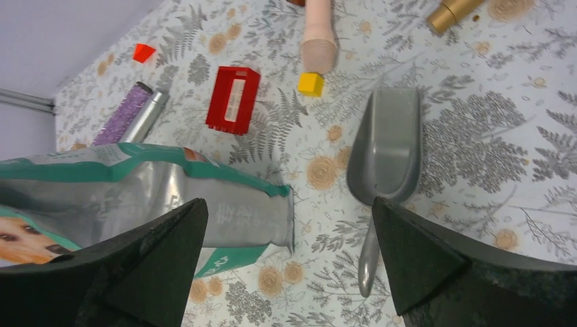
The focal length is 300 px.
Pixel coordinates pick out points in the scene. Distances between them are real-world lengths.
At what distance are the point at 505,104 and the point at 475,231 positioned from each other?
0.135m

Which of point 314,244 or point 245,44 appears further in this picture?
point 245,44

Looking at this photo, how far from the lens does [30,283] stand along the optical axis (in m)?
0.050

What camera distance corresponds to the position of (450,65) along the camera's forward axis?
332mm

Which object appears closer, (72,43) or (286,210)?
(286,210)

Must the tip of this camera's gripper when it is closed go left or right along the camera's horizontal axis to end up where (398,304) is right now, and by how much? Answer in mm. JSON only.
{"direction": "right", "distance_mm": 43}

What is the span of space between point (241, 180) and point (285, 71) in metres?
0.208

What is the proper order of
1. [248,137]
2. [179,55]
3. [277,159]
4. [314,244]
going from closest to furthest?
[314,244] → [277,159] → [248,137] → [179,55]

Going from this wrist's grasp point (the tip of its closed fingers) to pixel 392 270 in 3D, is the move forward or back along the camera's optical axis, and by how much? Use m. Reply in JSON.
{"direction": "back", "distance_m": 0.027}

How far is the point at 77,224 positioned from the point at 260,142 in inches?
11.12

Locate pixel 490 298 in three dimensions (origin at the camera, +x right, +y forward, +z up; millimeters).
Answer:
(42, 62, -28)

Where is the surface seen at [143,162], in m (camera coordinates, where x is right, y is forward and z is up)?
(-0.118, 0.234, 0.004)

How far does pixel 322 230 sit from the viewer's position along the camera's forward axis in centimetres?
38.8

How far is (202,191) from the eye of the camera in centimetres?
26.6

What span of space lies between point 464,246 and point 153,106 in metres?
0.591

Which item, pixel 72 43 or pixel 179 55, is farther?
pixel 72 43

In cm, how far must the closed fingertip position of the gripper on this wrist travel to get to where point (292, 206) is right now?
26.6

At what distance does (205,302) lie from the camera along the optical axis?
472mm

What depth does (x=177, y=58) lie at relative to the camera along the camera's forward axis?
0.576 meters

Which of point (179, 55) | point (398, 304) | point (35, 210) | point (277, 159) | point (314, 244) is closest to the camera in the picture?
point (398, 304)

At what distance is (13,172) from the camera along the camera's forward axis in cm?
18.3

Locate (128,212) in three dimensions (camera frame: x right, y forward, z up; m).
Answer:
(-0.124, 0.223, -0.035)

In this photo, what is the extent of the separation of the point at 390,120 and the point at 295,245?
0.675 ft

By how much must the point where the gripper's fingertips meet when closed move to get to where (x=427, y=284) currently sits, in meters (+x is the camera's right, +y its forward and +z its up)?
(0.043, -0.059, -0.018)

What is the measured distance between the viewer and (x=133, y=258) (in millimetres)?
81

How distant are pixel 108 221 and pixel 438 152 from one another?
12.83 inches

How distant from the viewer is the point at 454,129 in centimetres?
32.4
